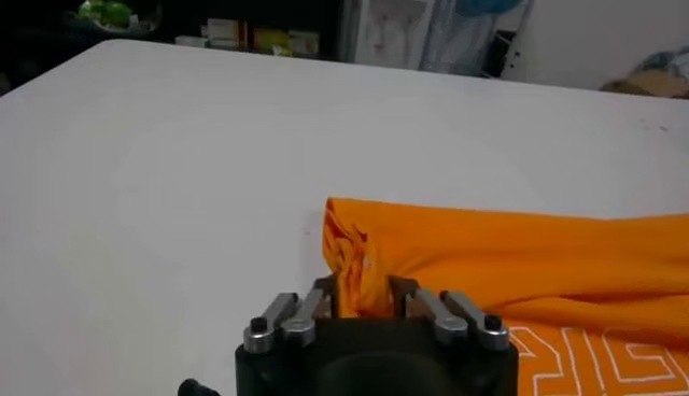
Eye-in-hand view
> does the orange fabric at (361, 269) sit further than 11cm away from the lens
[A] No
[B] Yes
B
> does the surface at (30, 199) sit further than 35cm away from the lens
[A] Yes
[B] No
B
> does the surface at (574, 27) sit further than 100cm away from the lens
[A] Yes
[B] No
A
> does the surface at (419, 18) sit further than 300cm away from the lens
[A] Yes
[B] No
B
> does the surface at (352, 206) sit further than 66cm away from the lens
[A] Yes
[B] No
B
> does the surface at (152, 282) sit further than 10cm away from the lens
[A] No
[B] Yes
B
